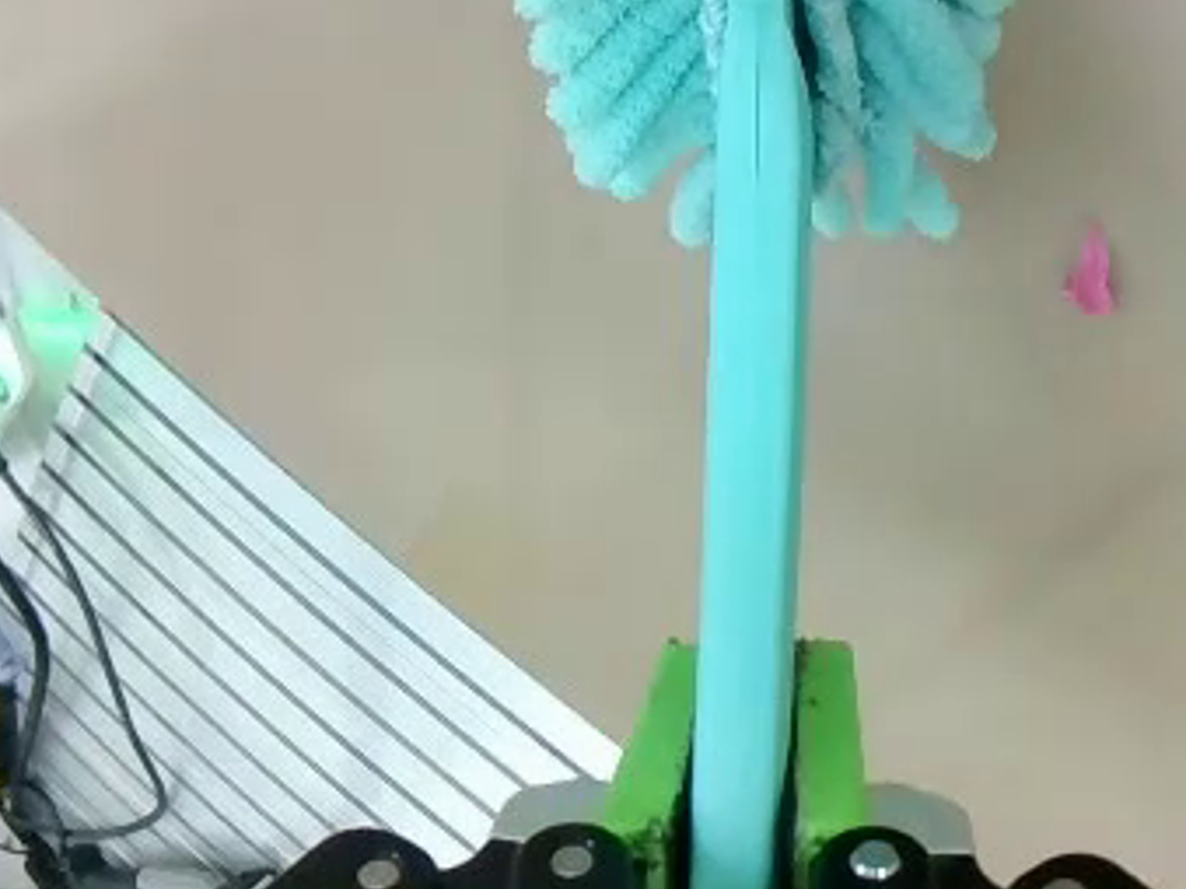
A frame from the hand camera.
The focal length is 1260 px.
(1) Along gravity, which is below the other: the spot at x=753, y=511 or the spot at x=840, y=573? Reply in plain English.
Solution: It's the spot at x=840, y=573.
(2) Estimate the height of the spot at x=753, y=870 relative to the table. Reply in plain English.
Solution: It's 10.2 in up.
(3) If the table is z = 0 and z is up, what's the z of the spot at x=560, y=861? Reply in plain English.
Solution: It's 10.8 in up.
